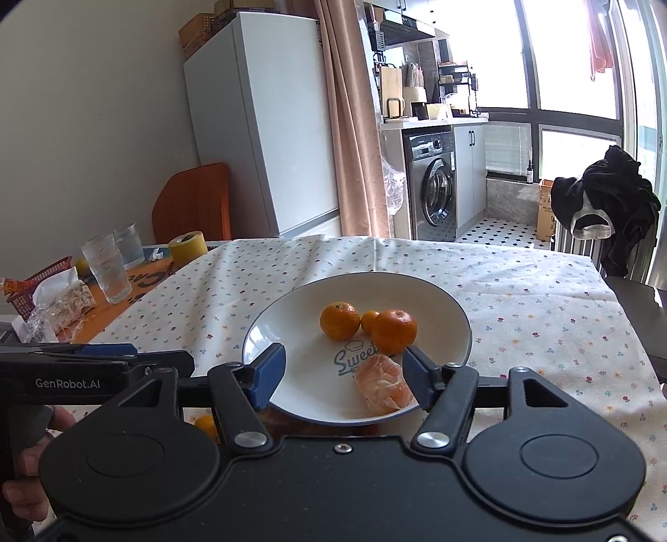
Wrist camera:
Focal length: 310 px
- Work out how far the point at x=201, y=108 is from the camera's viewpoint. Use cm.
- roughly 111.3 centimetres
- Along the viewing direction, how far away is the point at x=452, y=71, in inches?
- roughly 86.9 inches
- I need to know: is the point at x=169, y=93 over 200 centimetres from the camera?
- nope
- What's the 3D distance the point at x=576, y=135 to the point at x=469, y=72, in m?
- roughly 1.065 metres
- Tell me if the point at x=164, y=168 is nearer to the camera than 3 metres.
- yep
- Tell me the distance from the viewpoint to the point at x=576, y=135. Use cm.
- roughly 183.3 centimetres
